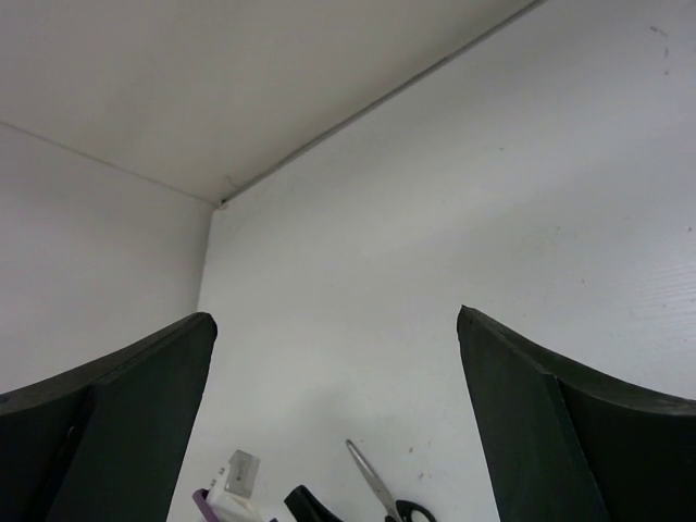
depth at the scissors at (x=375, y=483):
18.1 inches
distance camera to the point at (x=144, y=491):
3.9 inches
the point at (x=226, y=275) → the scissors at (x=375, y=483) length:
20.1 inches
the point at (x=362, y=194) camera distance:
24.8 inches
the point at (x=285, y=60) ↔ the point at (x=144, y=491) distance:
25.4 inches
